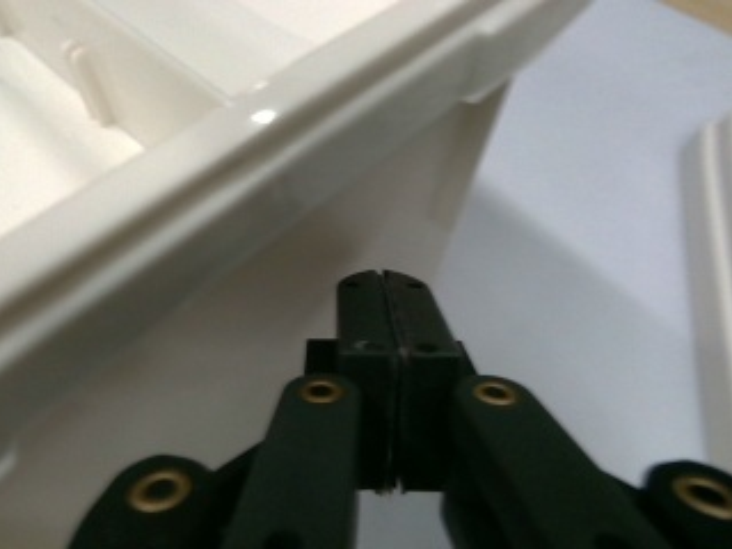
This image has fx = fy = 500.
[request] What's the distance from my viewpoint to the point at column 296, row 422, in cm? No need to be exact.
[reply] 7 centimeters
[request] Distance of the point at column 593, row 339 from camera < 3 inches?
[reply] nope
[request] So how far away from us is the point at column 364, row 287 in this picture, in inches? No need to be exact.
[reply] 4 inches
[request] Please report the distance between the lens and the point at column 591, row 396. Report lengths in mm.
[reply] 179 millimeters
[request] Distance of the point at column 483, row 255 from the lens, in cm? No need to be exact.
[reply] 21 centimeters
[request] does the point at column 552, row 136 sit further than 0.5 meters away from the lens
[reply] nope
